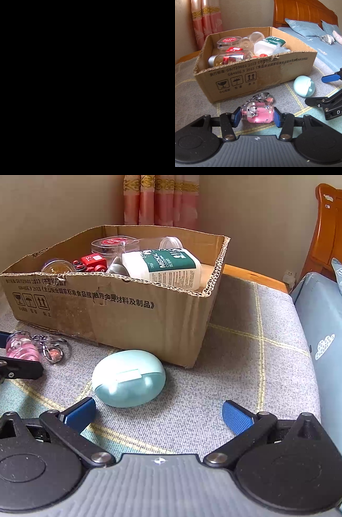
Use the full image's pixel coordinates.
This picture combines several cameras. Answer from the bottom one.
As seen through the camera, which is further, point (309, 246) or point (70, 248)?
point (309, 246)

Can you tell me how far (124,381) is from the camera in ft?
0.462

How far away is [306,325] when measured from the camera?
79.2 centimetres

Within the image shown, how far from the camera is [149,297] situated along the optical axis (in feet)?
0.435

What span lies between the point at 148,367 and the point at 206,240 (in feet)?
0.877

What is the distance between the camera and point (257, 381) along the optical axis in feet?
0.568

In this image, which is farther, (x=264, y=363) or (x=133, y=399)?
(x=264, y=363)

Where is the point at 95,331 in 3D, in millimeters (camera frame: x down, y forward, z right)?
(-14, 174, -70)

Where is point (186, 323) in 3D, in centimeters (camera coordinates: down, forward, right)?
(-1.6, 13.9, 1.1)

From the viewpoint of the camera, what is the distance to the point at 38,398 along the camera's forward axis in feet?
0.468

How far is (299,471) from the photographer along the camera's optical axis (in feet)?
0.136

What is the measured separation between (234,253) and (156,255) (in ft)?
3.842

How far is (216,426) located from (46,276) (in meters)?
0.194

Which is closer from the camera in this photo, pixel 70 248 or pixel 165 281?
pixel 165 281

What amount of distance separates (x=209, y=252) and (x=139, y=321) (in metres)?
0.245

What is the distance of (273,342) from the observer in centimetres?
21.7

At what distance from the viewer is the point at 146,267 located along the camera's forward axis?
19.3 cm
